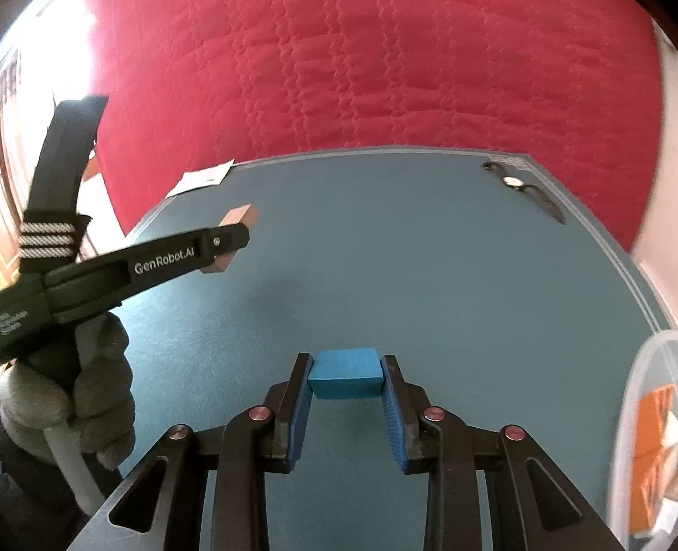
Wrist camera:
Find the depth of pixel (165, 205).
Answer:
433 mm
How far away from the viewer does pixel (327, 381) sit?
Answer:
99 mm
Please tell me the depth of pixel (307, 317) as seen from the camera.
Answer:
198 mm
